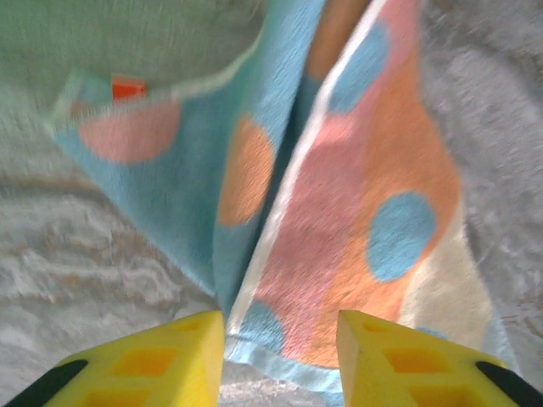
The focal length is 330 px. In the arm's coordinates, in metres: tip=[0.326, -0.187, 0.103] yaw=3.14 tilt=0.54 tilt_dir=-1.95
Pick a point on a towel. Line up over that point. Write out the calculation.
Towel: pixel (291, 175)
Where the gripper would land: (256, 293)
Gap right in the image ≈ 0.013 m
Gap up in the image ≈ 0.048 m
Image right, in the arm's axes = (cos(yaw), sin(yaw)) = (cos(3.14), sin(3.14)) = (-1.000, 0.002)
Image up, in the arm's axes = (-sin(yaw), cos(yaw)) = (-0.002, -1.000)
Move = gap right * image right + gap up * image up = 0.013 * (-1.000, 0.002) + 0.048 * (-0.002, -1.000) = (-0.013, -0.048) m
Target = tip + move = (0.326, -0.187) + (-0.013, -0.048) = (0.313, -0.235) m
Length of the move = sqrt((-0.013)^2 + (-0.048)^2) = 0.050 m
Lined up before the move (within 0.02 m)? 0.050 >= 0.02, so no
